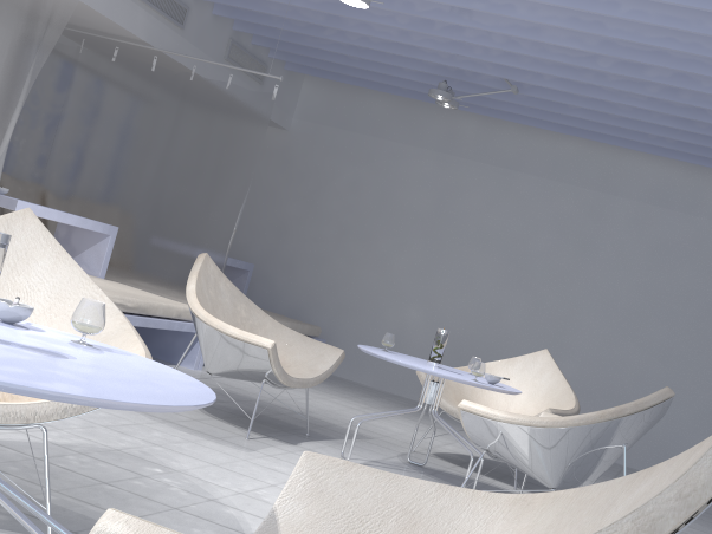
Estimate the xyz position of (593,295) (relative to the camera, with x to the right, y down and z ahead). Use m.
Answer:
(1.98, 0.24, 8.63)

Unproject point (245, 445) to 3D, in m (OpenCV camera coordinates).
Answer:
(-0.48, 0.78, 4.58)

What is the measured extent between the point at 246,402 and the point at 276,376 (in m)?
1.22

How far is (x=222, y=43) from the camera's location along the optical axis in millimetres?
8178

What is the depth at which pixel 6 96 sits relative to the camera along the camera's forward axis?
4866 millimetres

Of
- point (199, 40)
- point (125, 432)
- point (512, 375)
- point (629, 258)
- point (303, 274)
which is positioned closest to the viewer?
point (125, 432)

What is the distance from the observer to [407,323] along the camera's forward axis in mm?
9109

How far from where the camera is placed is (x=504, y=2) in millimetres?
5767

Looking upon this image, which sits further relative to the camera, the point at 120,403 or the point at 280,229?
the point at 280,229

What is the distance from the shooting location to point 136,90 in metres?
7.21

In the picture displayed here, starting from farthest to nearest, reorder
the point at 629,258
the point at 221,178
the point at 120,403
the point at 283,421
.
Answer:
the point at 629,258 → the point at 221,178 → the point at 283,421 → the point at 120,403

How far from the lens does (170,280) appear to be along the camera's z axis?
6.97 meters

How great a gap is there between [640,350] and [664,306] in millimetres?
406

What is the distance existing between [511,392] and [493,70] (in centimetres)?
309

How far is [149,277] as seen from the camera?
23.0 ft

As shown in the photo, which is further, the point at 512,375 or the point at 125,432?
the point at 512,375

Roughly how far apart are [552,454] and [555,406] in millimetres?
1706

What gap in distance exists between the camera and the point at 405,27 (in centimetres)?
668

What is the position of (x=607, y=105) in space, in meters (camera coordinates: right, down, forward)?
(1.75, -1.12, 7.27)

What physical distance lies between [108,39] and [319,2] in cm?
168

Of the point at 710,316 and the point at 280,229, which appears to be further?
the point at 280,229

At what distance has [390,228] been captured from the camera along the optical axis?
9255mm

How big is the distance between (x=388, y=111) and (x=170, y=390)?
772 cm
